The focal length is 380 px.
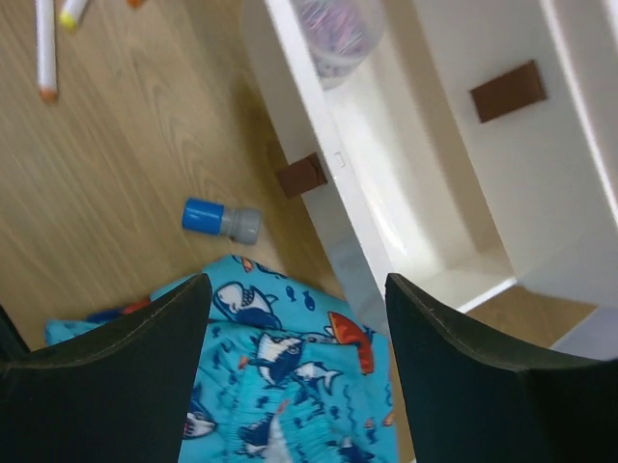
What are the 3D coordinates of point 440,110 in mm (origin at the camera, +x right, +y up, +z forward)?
(100, 95, 292)

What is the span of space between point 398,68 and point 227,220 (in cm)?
18.8

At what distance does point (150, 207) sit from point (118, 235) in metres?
0.035

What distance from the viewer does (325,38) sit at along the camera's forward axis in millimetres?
248

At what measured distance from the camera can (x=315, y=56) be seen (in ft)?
0.808

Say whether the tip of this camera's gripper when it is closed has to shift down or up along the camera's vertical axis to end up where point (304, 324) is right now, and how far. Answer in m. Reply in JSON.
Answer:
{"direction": "down", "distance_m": 0.062}

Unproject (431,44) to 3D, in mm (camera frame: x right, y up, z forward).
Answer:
(73, 115, 229)

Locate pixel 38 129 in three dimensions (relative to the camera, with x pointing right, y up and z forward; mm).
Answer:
(-220, 83, 301)

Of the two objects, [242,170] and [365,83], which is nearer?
[365,83]

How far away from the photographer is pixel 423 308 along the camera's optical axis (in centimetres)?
10.5

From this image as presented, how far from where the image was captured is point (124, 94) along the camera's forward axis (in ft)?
1.051

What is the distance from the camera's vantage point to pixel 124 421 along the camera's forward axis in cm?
8.1

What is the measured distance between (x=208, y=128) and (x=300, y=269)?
156 millimetres

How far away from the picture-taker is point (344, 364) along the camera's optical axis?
14.41 inches

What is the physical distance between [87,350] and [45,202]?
286 mm

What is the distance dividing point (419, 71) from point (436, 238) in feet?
0.436

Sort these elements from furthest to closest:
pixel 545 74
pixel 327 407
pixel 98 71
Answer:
1. pixel 327 407
2. pixel 98 71
3. pixel 545 74

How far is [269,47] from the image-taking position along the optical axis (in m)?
0.232

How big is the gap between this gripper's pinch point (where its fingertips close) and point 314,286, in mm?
225

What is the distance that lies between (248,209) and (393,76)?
16.3 centimetres

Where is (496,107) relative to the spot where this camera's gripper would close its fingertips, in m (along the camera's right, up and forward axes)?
(0.104, 0.086, 0.049)

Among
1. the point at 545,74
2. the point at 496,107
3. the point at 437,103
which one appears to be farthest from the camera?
the point at 437,103

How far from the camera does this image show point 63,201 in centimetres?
30.6

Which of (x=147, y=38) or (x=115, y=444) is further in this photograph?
(x=147, y=38)

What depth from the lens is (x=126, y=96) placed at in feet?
1.053

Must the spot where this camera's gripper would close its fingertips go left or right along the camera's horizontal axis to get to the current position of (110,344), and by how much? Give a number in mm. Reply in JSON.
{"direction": "left", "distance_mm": 37}

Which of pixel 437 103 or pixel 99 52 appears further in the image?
pixel 99 52
